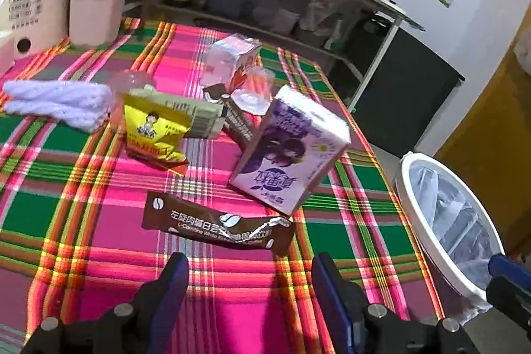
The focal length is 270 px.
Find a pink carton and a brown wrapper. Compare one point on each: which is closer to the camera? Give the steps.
Pink carton: at (231, 62), depth: about 24.5 cm
Brown wrapper: at (216, 226), depth: about 15.0 cm
Compare the depths: 15.0 < 24.5
Closer to the camera: brown wrapper
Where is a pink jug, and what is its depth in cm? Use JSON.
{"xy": [96, 1], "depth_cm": 22.4}
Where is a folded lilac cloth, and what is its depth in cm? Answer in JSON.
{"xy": [58, 98], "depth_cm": 16.6}
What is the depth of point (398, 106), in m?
1.25
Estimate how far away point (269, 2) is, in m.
1.05
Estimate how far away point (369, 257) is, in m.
0.18
